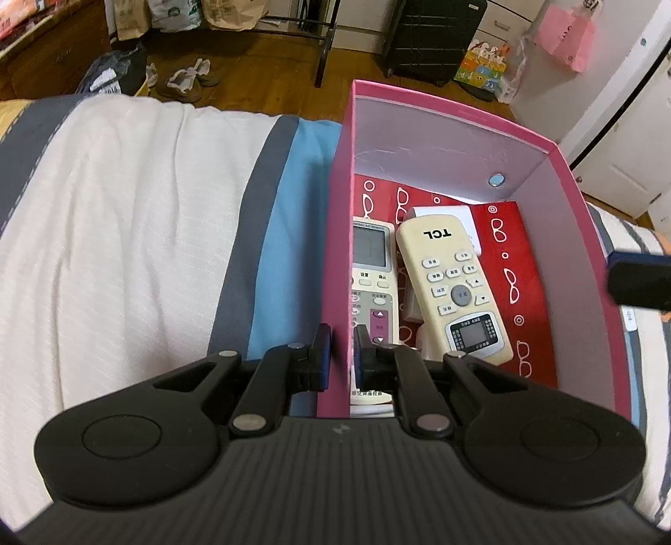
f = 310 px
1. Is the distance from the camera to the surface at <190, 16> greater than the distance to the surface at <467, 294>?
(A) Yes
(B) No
A
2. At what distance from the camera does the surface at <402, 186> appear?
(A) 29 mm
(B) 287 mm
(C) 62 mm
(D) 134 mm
B
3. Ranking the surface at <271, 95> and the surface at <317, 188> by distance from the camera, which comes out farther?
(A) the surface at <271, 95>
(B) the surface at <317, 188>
A
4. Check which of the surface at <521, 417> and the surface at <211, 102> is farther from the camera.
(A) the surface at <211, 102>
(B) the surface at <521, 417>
A
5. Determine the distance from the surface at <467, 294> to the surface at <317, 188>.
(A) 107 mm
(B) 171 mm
B
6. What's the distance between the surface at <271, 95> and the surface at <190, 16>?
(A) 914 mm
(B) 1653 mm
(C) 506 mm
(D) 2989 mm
C
